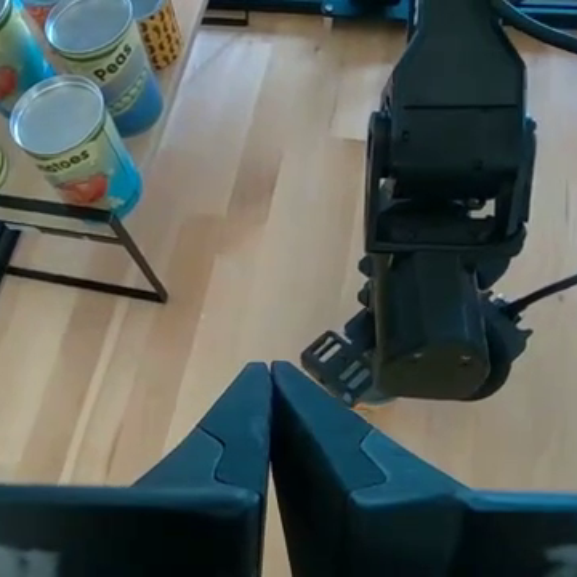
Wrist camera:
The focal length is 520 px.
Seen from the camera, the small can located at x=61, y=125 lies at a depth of 0.357 m.
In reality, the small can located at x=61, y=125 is 0.060 m wide.
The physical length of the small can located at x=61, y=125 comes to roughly 0.097 m.
